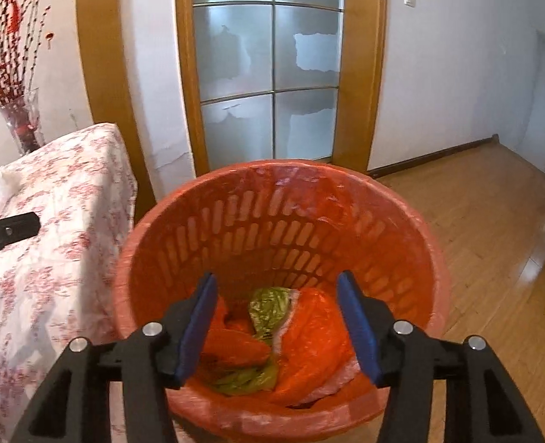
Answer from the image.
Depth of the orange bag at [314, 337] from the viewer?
Estimated at 267 millimeters.
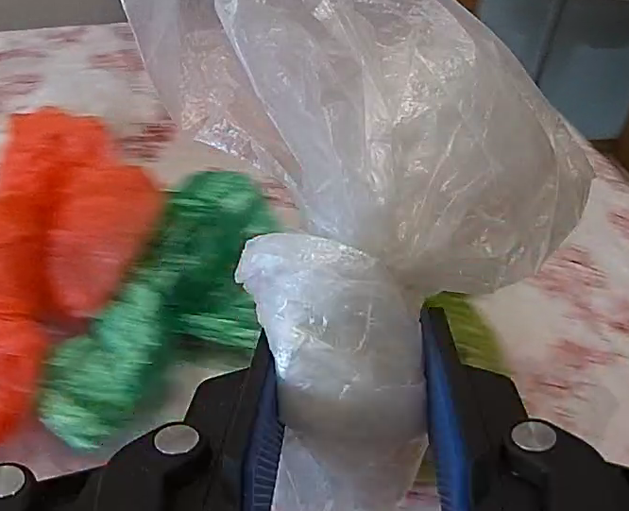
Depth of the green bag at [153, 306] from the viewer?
Estimated at 207 millimeters.
